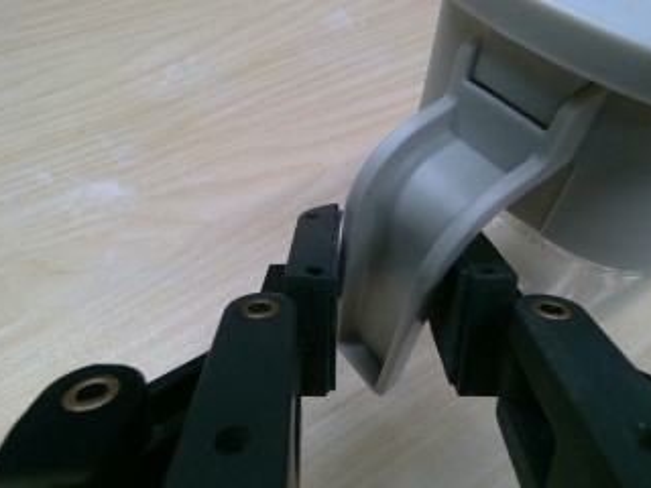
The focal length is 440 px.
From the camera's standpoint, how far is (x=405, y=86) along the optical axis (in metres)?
0.225

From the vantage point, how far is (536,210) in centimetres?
7.3

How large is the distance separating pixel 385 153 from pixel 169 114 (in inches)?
6.86

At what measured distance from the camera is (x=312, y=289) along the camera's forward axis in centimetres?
7.9

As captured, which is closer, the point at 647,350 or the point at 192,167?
the point at 647,350

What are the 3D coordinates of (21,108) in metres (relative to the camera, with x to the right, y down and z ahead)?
(-0.144, -0.064, 0.217)

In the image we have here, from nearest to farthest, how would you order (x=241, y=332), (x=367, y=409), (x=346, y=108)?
(x=241, y=332) → (x=367, y=409) → (x=346, y=108)

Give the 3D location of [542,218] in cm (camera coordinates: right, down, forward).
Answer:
(3.7, -0.4, 7.4)

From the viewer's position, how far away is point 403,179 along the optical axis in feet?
0.230

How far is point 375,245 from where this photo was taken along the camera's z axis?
79mm

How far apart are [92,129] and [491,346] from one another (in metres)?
0.201

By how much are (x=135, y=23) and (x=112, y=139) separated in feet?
0.324

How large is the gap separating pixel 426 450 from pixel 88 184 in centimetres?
16.6

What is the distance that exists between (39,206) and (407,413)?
16.2 centimetres

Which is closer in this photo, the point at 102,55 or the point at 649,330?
the point at 649,330

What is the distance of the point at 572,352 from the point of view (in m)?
0.062

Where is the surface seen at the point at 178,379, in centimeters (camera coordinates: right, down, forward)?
(-2.3, 2.1, 7.1)

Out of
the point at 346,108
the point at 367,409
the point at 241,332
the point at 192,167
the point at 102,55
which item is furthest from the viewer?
the point at 102,55

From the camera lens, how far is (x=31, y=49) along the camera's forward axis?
24.5 centimetres

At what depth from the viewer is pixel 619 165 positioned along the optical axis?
0.061 metres

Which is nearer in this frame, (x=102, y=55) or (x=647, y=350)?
(x=647, y=350)

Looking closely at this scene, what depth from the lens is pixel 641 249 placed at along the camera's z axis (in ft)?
0.272

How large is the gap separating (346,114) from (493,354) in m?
0.157
